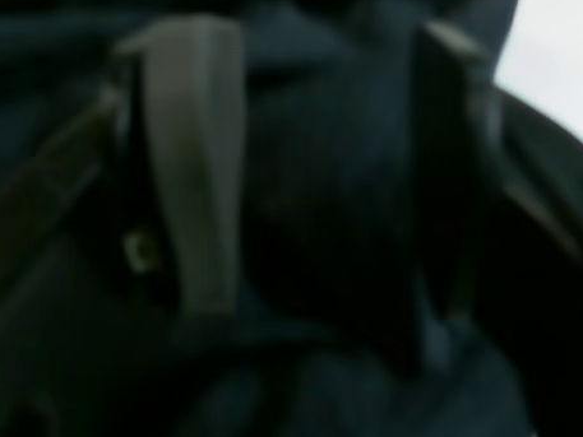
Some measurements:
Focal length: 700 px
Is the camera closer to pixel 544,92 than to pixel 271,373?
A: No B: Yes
A
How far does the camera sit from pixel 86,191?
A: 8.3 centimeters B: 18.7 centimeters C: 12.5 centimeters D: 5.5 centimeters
A
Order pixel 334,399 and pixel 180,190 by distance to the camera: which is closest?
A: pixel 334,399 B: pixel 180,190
B
